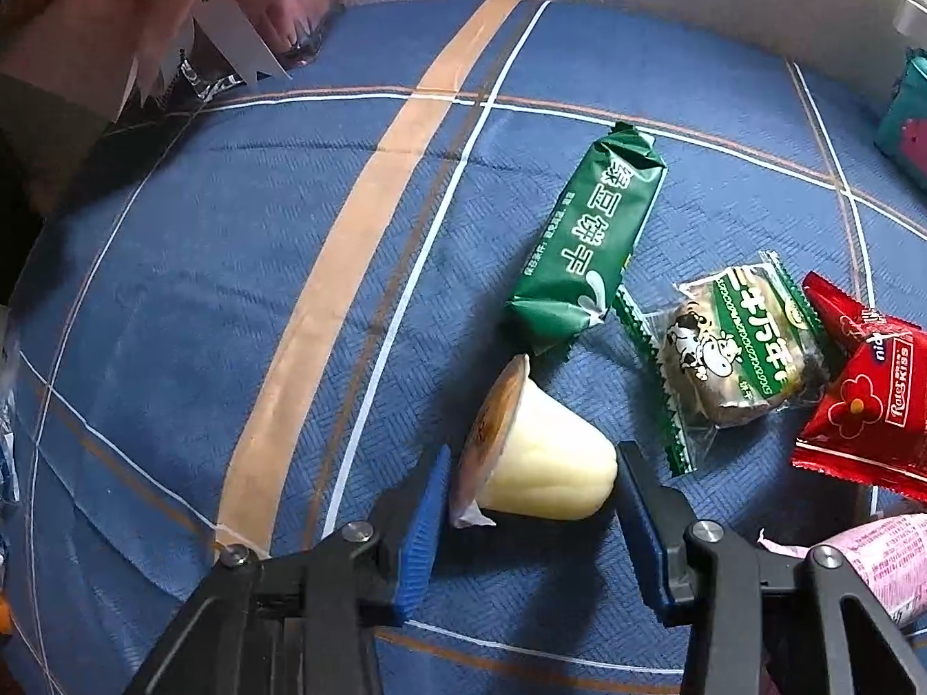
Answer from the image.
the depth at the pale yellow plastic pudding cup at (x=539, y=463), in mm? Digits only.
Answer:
97
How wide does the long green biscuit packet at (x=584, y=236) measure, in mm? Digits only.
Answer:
25
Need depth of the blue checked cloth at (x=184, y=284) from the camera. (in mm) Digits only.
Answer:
153
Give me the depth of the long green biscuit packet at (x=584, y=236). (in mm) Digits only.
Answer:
112
